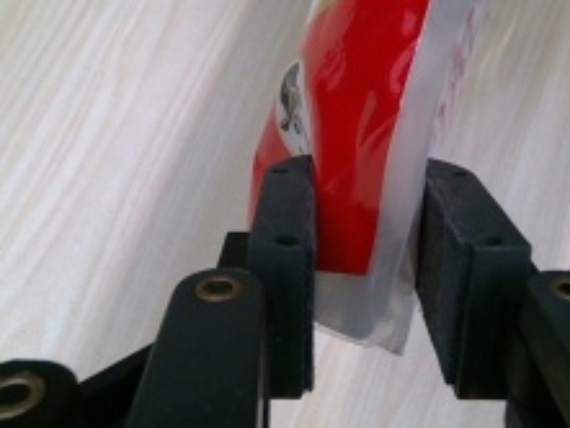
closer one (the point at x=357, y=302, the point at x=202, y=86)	The point at x=357, y=302.
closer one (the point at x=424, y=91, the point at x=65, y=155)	The point at x=424, y=91.
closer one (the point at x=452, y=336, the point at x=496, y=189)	The point at x=452, y=336.
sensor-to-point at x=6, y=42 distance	0.312 meters.
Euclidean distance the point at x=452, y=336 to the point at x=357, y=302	0.023 meters.
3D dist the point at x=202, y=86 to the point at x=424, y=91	0.230 meters.
